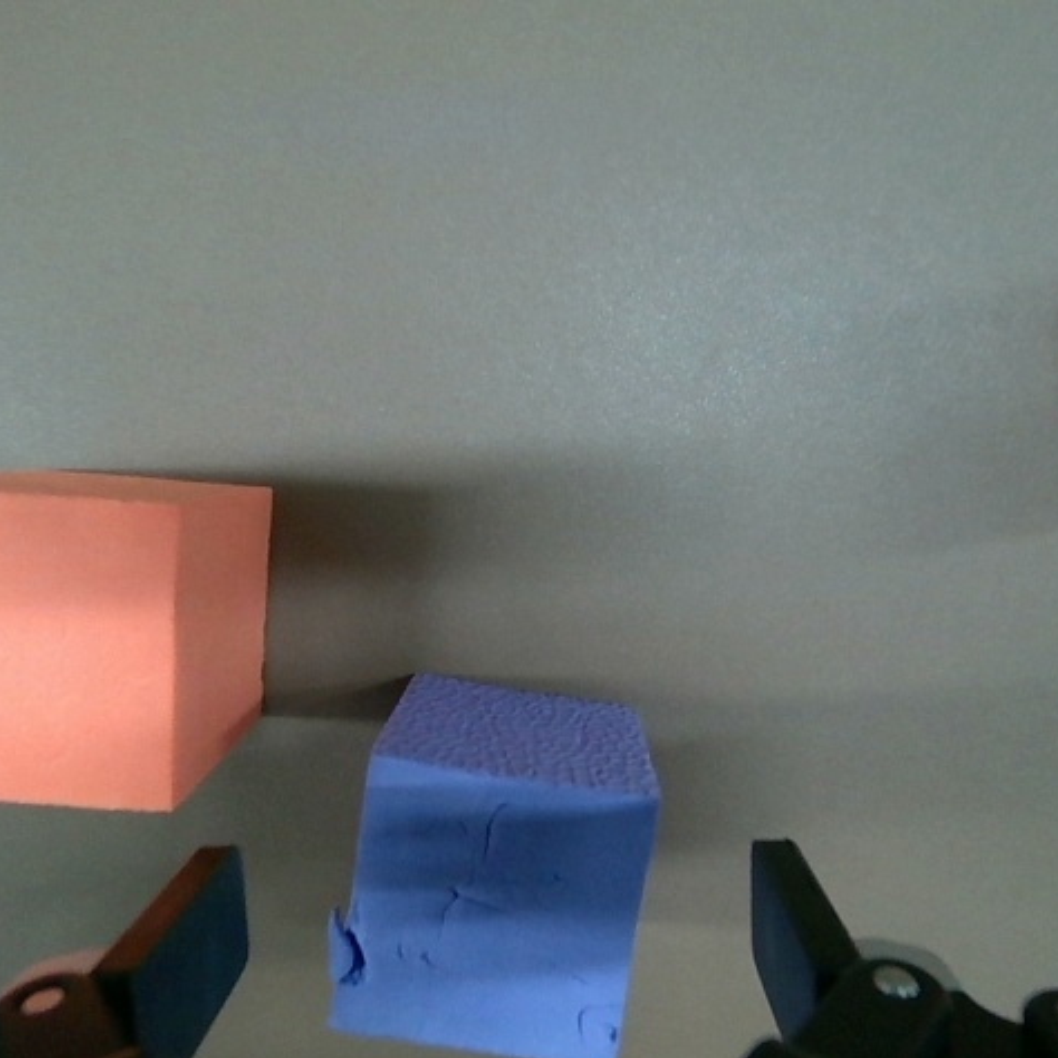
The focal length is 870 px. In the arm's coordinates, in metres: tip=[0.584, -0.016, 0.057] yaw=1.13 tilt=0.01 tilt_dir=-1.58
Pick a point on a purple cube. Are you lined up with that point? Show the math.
Purple cube: pixel (498, 873)
Going straight down, the gripper lands at: (501, 839)
Gap right in the image ≈ 0.000 m
Gap up in the image ≈ -0.007 m
Image right, in the arm's axes = (cos(yaw), sin(yaw)) = (cos(1.13), sin(1.13)) = (0.427, 0.904)
Image up, in the arm's axes = (-sin(yaw), cos(yaw)) = (-0.904, 0.427)
Move = gap right * image right + gap up * image up = 0.000 * (0.427, 0.904) + (-0.007) * (-0.904, 0.427) = (0.006, -0.003) m
Goal = tip + move = (0.584, -0.016) + (0.006, -0.003) = (0.590, -0.019) m
Length of the move = sqrt(0.006^2 + (-0.003)^2) = 0.007 m
Lined up (within 0.02 m)? 0.007 < 0.02, so yes
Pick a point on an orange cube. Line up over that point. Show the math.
Orange cube: pixel (61, 635)
Going straight down, the gripper lands at: (501, 839)
Gap right in the image ≈ -0.083 m
Gap up in the image ≈ 0.043 m
Image right, in the arm's axes = (cos(yaw), sin(yaw)) = (cos(1.13), sin(1.13)) = (0.427, 0.904)
Image up, in the arm's axes = (-sin(yaw), cos(yaw)) = (-0.904, 0.427)
Move = gap right * image right + gap up * image up = -0.083 * (0.427, 0.904) + 0.043 * (-0.904, 0.427) = (-0.074, -0.057) m
Goal = tip + move = (0.584, -0.016) + (-0.074, -0.057) = (0.510, -0.073) m
Length of the move = sqrt((-0.074)^2 + (-0.057)^2) = 0.093 m
Lined up to begin with (within 0.02 m)? 0.093 >= 0.02, so no
